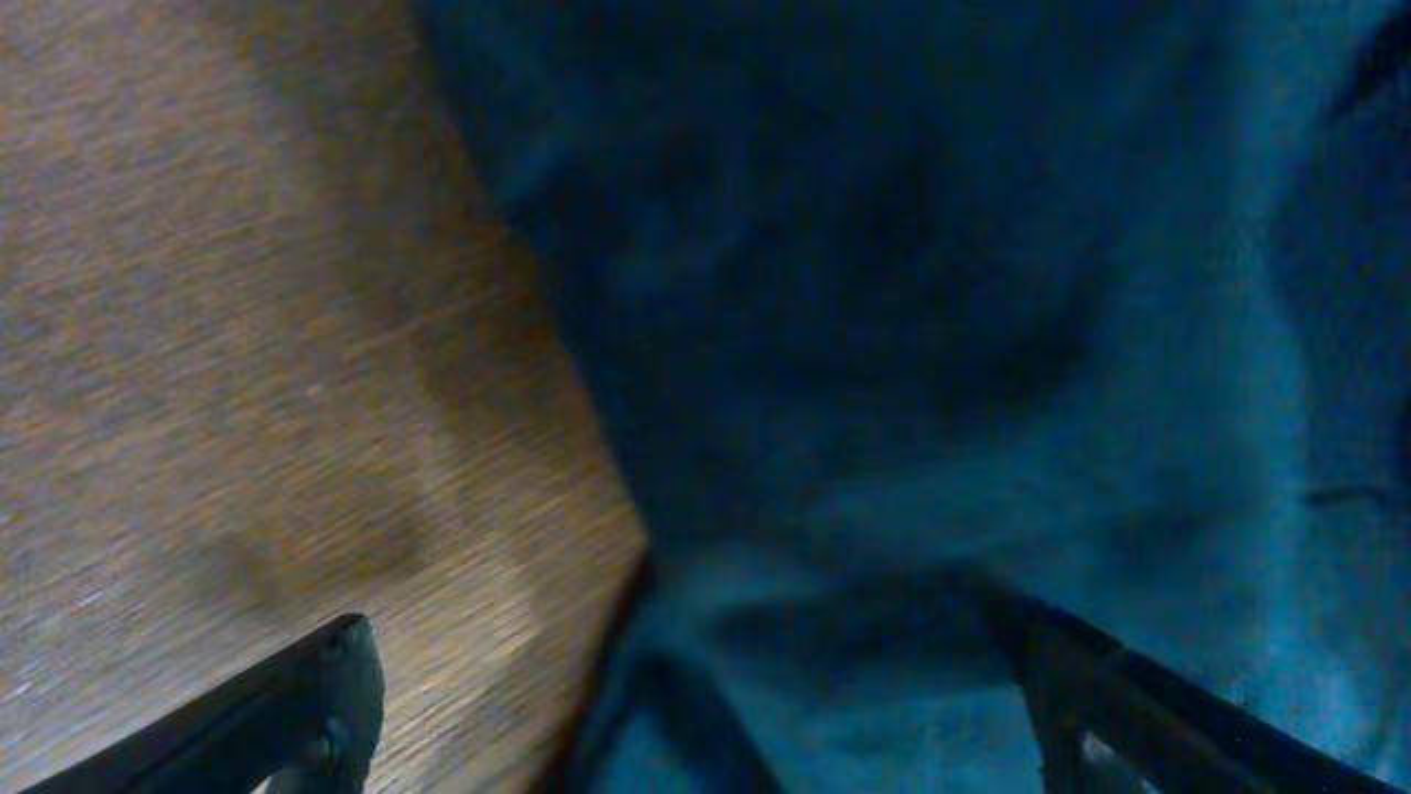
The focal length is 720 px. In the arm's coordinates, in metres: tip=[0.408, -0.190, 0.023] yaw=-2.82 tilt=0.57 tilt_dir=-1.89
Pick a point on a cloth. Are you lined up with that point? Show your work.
Cloth: at (894, 217)
Going straight down, the gripper lands at: (631, 585)
Offset right in the picture ≈ 0.040 m
Offset up in the picture ≈ 0.065 m
Picture right, in the arm's axes = (cos(yaw), sin(yaw)) = (cos(-2.82), sin(-2.82)) = (-0.949, -0.316)
Picture up, in the arm's axes = (-sin(yaw), cos(yaw)) = (0.316, -0.949)
Move = offset right × picture right + offset up × picture up = 0.040 × (-0.949, -0.316) + 0.065 × (0.316, -0.949) = (-0.017, -0.074) m
Target = tip + move = (0.408, -0.190) + (-0.017, -0.074) = (0.391, -0.264) m
Distance to move = √((-0.017)² + (-0.074)²) = 0.076 m
Lined up (within 0.02 m)? 0.076 ≥ 0.02, so no
